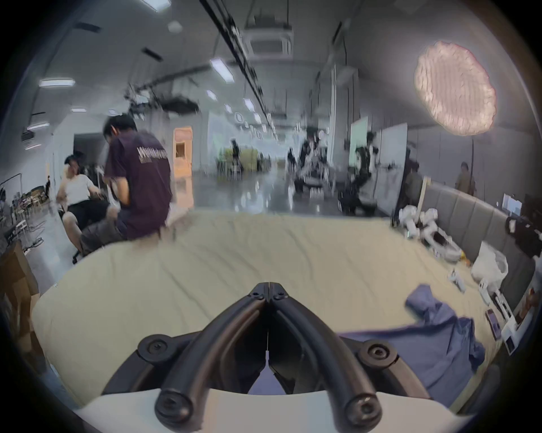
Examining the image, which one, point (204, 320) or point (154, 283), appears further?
point (154, 283)

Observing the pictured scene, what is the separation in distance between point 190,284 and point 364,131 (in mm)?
4206

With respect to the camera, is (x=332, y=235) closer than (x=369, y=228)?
Yes

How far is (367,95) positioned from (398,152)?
4934mm

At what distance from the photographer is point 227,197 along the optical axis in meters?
3.420

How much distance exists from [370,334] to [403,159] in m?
2.906

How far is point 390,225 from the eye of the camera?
89.7cm

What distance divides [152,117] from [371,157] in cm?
789.4

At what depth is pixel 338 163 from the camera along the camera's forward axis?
16.851 feet

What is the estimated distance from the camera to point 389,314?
295 millimetres

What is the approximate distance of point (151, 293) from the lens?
32.0cm

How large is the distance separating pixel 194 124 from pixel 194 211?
678.6 cm

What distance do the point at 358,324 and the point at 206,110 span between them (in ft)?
24.989

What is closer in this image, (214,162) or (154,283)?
(154,283)

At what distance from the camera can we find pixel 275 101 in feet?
19.368

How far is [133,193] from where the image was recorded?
508 millimetres

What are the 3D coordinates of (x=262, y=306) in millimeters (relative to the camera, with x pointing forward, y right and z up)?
(85, -5, -52)

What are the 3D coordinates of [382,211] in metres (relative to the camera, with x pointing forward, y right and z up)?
(2.740, 2.236, 0.123)

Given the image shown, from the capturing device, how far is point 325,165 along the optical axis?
13.142ft

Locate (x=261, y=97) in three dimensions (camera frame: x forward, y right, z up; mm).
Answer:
(5820, -448, 5327)

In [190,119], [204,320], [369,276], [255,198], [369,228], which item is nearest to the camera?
[204,320]

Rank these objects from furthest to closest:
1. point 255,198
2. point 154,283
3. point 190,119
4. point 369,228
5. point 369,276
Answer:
point 190,119
point 255,198
point 369,228
point 369,276
point 154,283

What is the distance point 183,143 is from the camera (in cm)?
596.7
